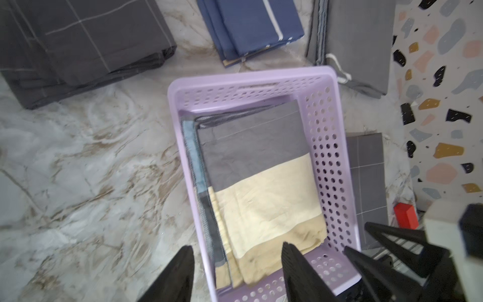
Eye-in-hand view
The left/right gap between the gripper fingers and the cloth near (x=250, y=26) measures 20 mm right.
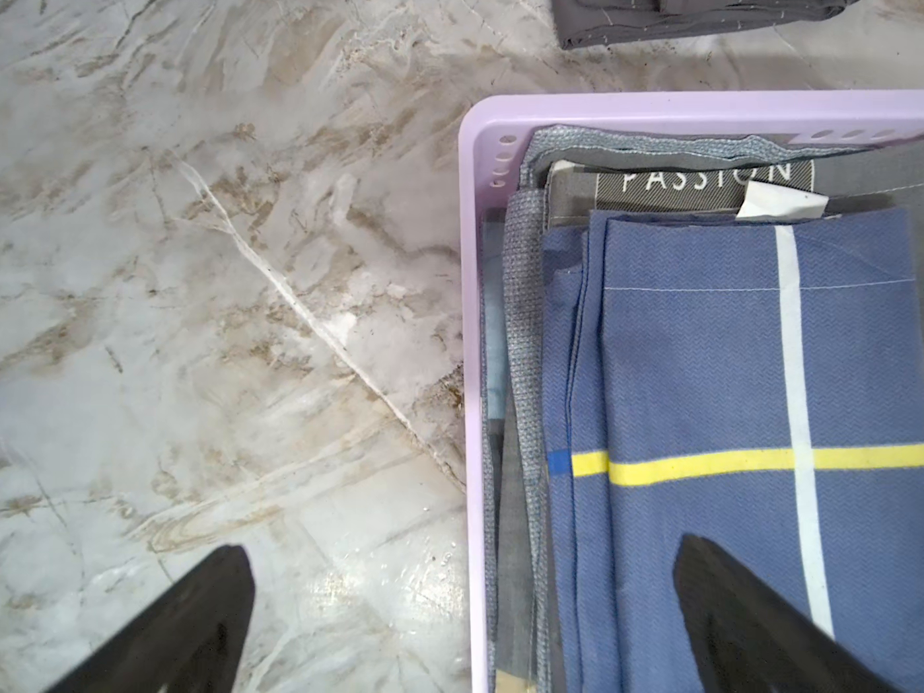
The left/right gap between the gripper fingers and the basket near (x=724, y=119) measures 115 mm right.
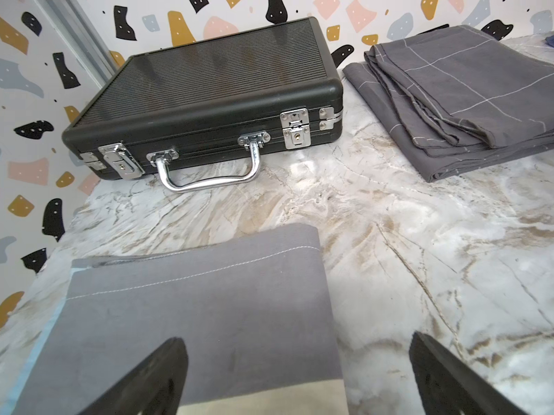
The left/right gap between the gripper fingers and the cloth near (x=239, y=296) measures 46 mm left.
